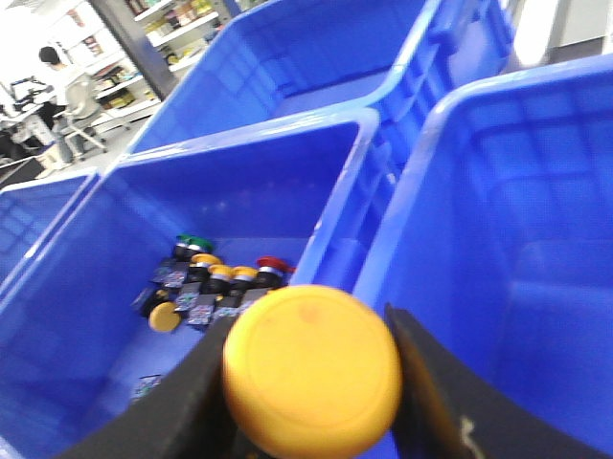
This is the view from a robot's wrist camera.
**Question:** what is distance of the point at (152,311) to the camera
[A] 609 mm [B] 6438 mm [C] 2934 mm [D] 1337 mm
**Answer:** A

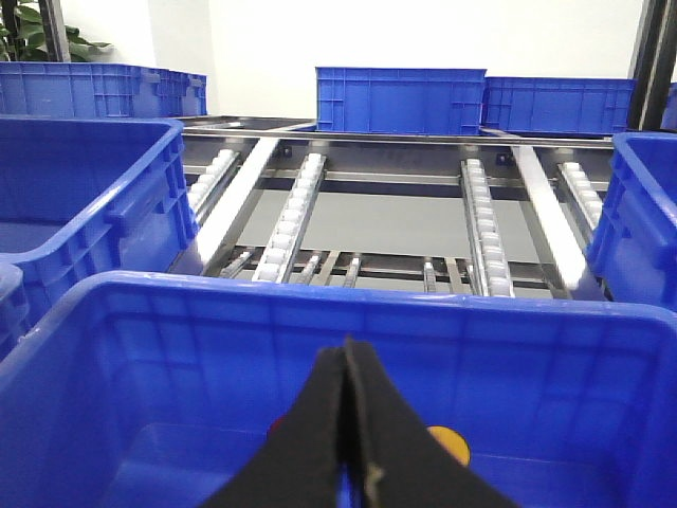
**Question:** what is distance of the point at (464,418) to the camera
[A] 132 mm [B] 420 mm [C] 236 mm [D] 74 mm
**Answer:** B

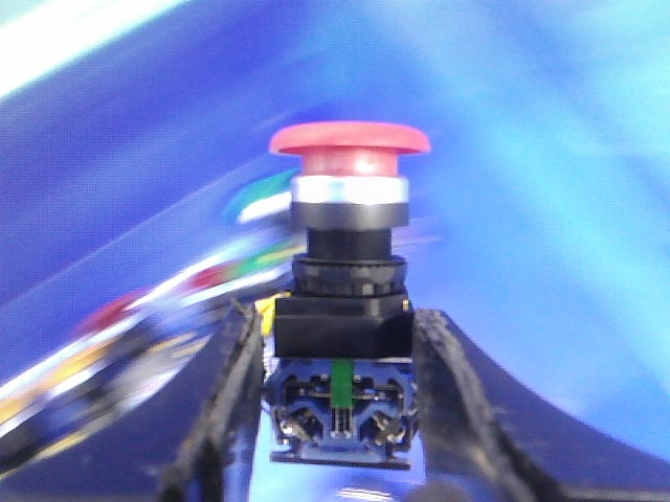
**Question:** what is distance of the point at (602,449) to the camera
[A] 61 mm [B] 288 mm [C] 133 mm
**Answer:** A

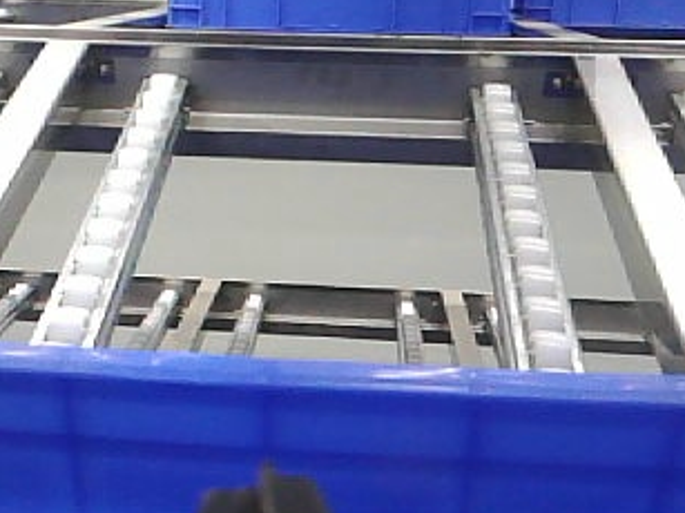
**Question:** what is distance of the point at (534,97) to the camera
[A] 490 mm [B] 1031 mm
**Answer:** B

